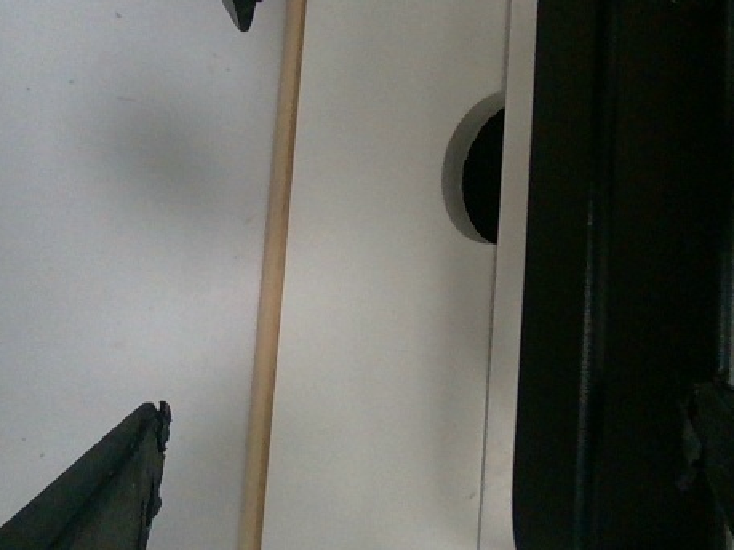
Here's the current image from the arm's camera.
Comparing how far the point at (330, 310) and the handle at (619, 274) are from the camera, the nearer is the handle at (619, 274).
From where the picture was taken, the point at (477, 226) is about 17.2 cm away.
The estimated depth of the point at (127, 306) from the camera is 22.5 cm.
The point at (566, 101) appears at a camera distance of 10.9 cm.
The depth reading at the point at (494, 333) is 15.5 cm.
